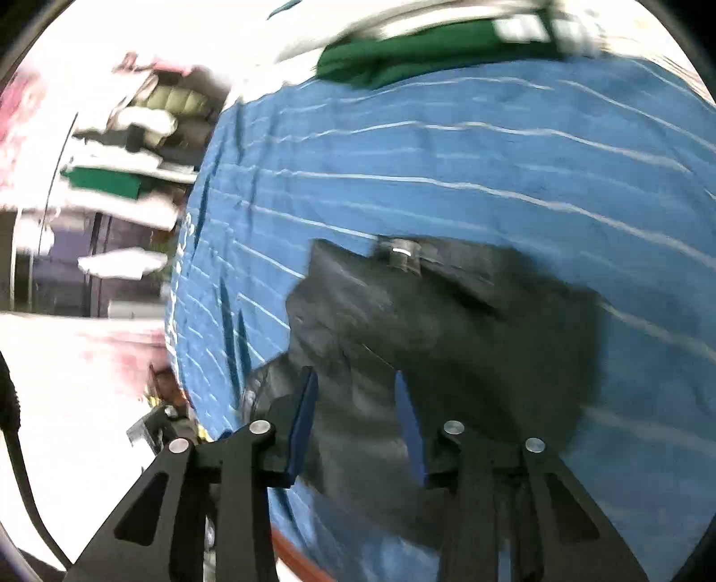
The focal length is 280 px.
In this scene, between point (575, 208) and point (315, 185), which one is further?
point (315, 185)

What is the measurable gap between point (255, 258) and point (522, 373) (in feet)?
1.135

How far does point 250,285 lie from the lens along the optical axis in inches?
14.58

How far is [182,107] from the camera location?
1.018 meters

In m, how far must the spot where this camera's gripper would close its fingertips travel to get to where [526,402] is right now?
0.099

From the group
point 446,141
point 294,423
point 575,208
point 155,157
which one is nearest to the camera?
point 294,423

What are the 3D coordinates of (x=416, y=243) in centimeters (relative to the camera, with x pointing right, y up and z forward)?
(4.3, 4.4, 18.8)

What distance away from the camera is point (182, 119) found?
110.0 cm

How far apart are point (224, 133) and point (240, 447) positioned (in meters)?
0.693

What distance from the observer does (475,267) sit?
0.161 meters

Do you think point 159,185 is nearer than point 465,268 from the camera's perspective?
No

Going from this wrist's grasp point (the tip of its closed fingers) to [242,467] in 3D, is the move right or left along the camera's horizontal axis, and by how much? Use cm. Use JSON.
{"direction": "left", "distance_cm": 3.0}

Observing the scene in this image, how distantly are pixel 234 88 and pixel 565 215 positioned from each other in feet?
2.726

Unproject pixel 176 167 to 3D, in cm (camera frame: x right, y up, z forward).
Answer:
(-103.1, 80.1, 121.6)

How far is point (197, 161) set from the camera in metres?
1.273

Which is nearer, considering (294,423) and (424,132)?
(294,423)

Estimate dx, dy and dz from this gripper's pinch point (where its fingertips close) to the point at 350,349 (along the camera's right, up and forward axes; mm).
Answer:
(-5, 4, 76)

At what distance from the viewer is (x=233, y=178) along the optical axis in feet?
1.412

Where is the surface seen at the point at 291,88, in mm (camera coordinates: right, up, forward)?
(-103, 357, 345)

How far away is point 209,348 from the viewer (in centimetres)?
44.3

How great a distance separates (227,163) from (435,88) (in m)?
0.438

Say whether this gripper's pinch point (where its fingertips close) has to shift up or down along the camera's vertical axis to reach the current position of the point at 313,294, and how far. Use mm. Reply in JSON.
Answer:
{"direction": "up", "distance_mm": 46}

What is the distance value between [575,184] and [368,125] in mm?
203

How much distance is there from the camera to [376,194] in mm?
232

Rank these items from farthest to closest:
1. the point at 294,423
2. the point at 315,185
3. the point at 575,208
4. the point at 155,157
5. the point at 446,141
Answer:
1. the point at 155,157
2. the point at 315,185
3. the point at 446,141
4. the point at 575,208
5. the point at 294,423

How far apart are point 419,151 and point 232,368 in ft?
1.234

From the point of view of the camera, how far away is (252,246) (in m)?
0.375
